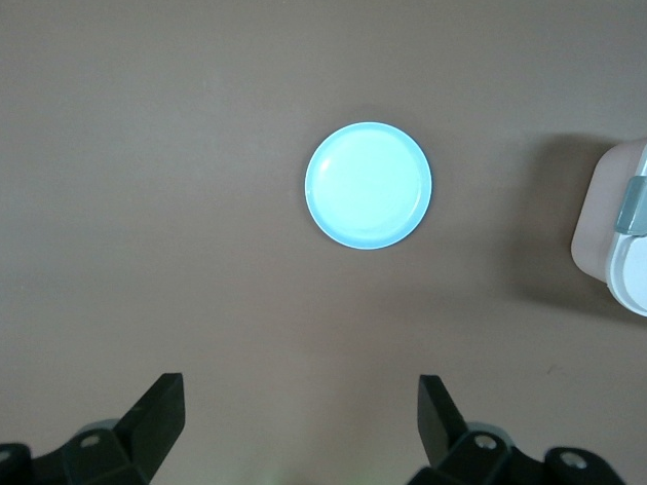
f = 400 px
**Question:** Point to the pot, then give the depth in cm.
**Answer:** The camera can't see the pot from here.

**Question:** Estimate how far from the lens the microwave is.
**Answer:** This photo doesn't show any microwave.

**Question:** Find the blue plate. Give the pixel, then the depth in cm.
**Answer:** (369, 186), 60.0 cm

